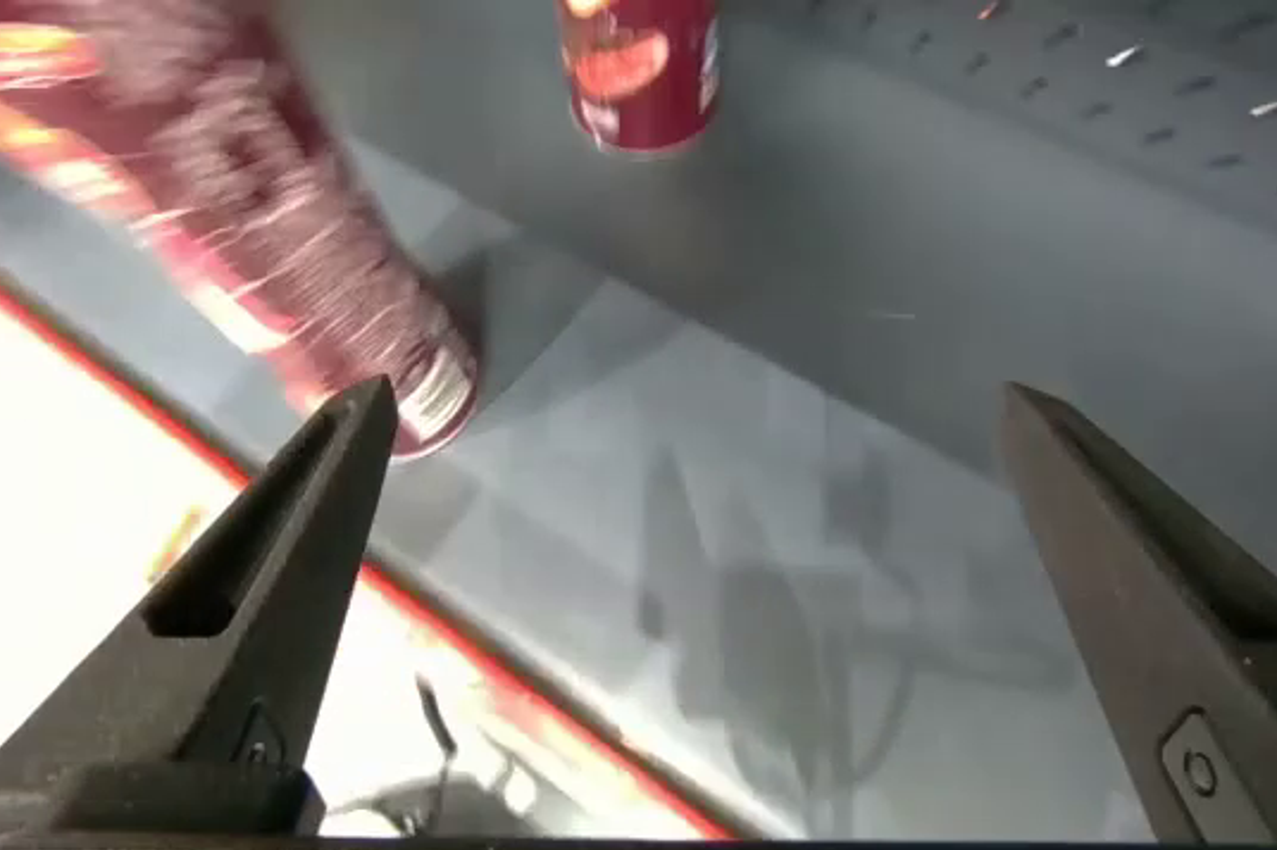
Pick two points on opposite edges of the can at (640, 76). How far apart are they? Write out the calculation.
Actual span ≈ 6.1 cm
Endpoints: (568, 76), (718, 76)
Apparent span = 718 − 568 = 150 px
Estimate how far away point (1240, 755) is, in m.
0.071
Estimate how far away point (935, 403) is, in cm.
30.2
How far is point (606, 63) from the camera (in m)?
0.287
